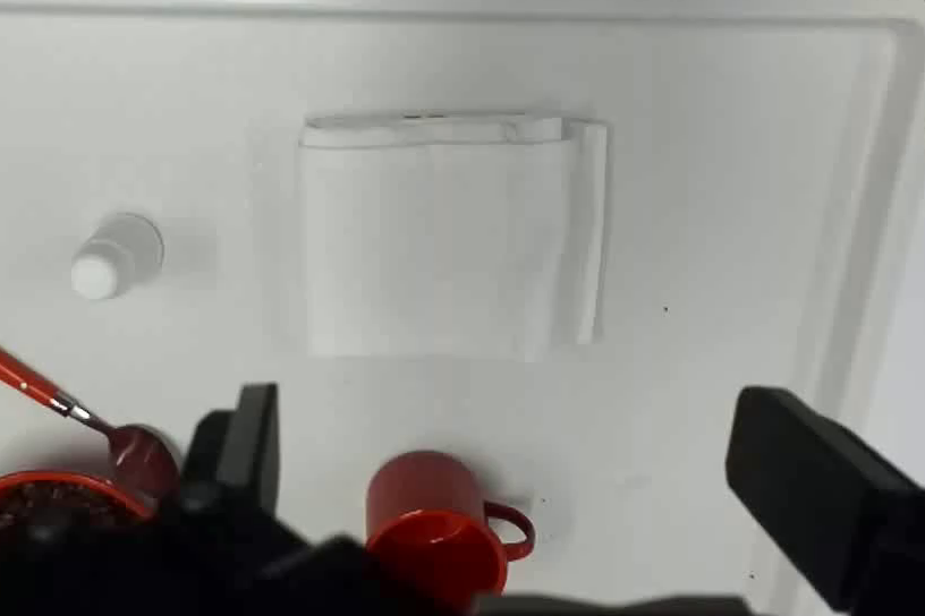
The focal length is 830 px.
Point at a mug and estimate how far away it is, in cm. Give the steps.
Pixel: (436, 545)
Edge pixels: (372, 477), (506, 577)
Size in pixels = √((506 − 372)² + (577 − 477)²) = 167 px
Real size ≈ 10.8 cm
Depth = focal length × real size ÷ size in pixels = 830 × 10.8 ÷ 167 = 53.7 cm
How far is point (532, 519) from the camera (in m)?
0.59
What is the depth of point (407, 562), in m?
0.57
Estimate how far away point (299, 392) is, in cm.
56.1
